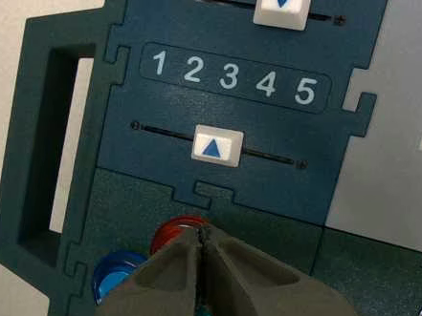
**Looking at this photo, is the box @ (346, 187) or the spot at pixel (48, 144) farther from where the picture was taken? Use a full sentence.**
Of the box @ (346, 187) and the spot at pixel (48, 144), the more distant from the viewpoint is the spot at pixel (48, 144).

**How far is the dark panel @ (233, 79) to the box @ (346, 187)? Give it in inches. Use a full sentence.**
The dark panel @ (233, 79) and the box @ (346, 187) are 2.4 inches apart.

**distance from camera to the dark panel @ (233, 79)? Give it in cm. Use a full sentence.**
The depth of the dark panel @ (233, 79) is 16.5 centimeters.

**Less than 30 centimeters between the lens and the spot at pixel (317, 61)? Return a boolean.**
true

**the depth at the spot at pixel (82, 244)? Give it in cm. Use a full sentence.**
The spot at pixel (82, 244) sits 18.1 centimeters from the camera.

